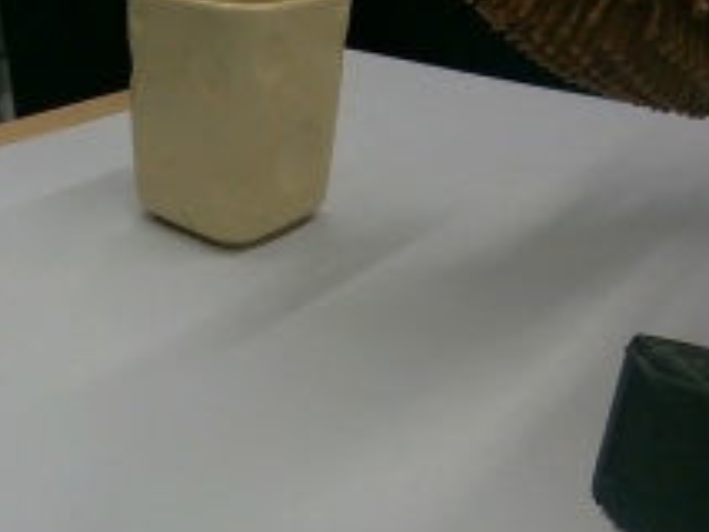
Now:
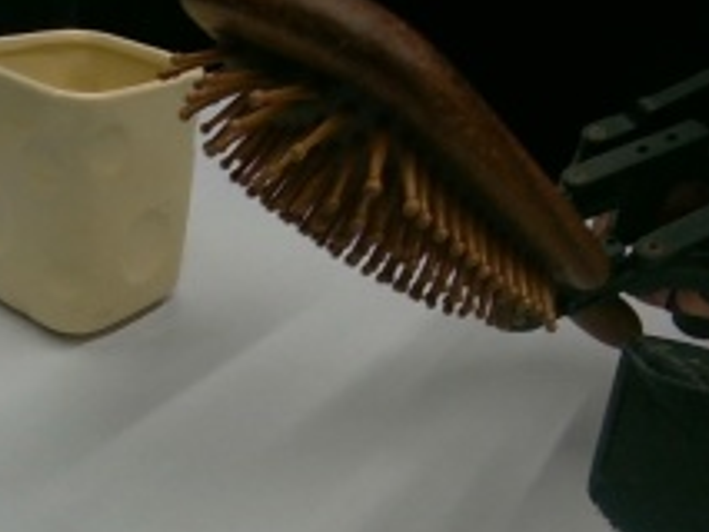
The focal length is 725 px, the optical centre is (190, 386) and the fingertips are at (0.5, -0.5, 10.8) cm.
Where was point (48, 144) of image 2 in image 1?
[216, 58]
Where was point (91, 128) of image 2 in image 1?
[258, 38]
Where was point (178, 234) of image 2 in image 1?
[327, 147]
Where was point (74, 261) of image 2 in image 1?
[235, 170]
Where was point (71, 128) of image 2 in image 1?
[239, 40]
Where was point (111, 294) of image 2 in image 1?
[269, 202]
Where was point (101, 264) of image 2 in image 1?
[259, 172]
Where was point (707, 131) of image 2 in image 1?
out of view
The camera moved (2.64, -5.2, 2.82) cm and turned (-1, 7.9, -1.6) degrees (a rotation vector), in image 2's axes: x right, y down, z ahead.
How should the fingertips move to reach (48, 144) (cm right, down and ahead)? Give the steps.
In image 1: (216, 58)
Lens distortion: small
Without the rotation = (216, 58) rotated by (1, -7.9, 1.6) degrees = (125, 41)
Parallax in y = 41 - 144 = -103 px
Pixels from centre = 41 - 386 = -345 px
Depth = (focal length · move down - pixels from centre · move ahead) / parallax = (725 · (-5.2) - (-345) · 2.82) / (-103) = (-3770 - (-972.9)) / (-103) = -2797.1 / (-103) = 27.2 cm
Right of the camera = (x - centre x) · depth / focal length = (48 - 190) · 27.2 / 725 = -5.3 cm
Down from the camera = (y - centre y) · depth / focal length = (144 - 386) · 27.2 / 725 = -9.1 cm
From the fingertips = (right, down, depth) - fingertips = (-5.3, -9.1, 27.2) - (0.5, -0.5, 10.8) = (-5.8, -8.6, 16.4) cm
Between the fingers? no
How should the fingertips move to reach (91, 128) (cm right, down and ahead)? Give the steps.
In image 1: (258, 38)
Lens distortion: small
Without the rotation = (258, 38) rotated by (1, -7.9, 1.6) degrees = (168, 24)
Parallax in y = 24 - 128 = -104 px
Pixels from centre = 24 - 386 = -362 px
Depth = (focal length · move down - pixels from centre · move ahead) / parallax = (725 · (-5.2) - (-362) · 2.82) / (-104) = (-3770 - (-1020.84)) / (-104) = -2749.16 / (-104) = 26.4 cm
Right of the camera = (x - centre x) · depth / focal length = (91 - 190) · 26.4 / 725 = -3.6 cm
Down from the camera = (y - centre y) · depth / focal length = (128 - 386) · 26.4 / 725 = -9.4 cm
From the fingertips = (right, down, depth) - fingertips = (-3.6, -9.4, 26.4) - (0.5, -0.5, 10.8) = (-4.1, -8.9, 15.6) cm
Between the fingers? no
